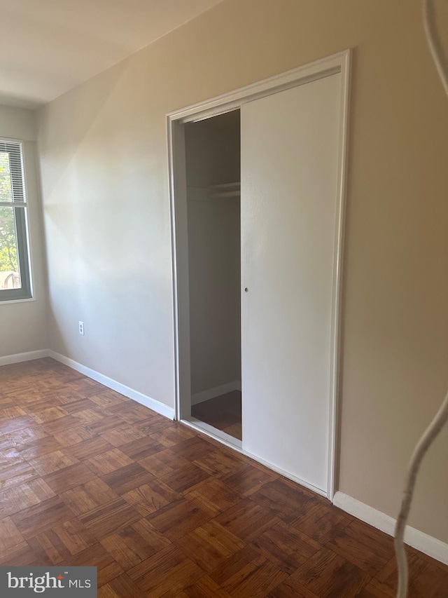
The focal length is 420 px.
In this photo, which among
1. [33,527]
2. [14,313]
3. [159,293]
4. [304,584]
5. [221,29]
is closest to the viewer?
[304,584]

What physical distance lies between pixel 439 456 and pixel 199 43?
243 cm

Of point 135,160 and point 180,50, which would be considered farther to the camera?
point 135,160

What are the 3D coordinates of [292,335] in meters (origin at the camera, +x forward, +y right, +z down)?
(2.18, 0.35, 0.19)

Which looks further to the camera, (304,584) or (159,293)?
(159,293)

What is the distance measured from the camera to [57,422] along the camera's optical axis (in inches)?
118

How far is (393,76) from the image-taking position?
165 centimetres

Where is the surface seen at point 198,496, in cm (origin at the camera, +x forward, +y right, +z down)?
(212, -13, 99)

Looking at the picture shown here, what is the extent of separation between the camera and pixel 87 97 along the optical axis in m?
3.46

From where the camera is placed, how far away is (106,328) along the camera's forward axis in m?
3.64

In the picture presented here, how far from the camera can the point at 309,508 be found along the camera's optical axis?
2012mm

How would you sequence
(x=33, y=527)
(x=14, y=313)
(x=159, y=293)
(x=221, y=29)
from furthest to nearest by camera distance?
(x=14, y=313)
(x=159, y=293)
(x=221, y=29)
(x=33, y=527)

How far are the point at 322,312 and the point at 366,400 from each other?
44 cm

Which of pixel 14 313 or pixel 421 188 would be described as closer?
pixel 421 188

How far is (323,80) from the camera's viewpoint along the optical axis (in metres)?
1.91

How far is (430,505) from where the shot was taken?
1.69m

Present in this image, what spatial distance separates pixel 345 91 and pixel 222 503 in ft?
6.42

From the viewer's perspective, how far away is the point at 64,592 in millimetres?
1574

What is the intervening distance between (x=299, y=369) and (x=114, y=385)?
1985 mm

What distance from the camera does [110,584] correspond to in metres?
1.59

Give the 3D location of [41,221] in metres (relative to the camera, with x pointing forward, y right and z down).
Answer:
(4.44, -1.91, -0.81)

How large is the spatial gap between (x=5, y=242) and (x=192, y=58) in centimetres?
289

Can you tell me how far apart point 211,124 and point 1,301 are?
2.80 m
